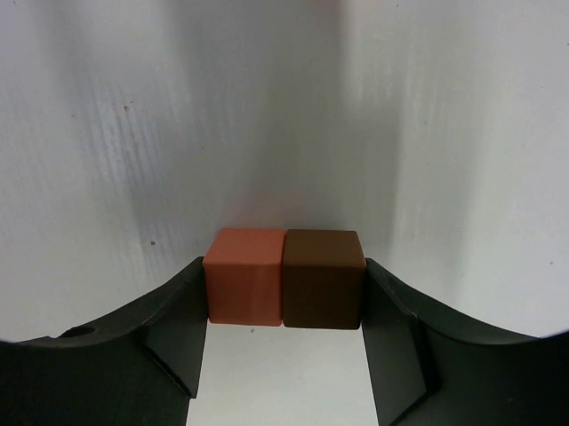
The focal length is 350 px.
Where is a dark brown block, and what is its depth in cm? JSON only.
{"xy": [323, 261], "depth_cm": 12.8}
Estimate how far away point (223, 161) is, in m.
0.143
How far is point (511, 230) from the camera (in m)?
0.161
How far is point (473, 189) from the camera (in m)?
0.152
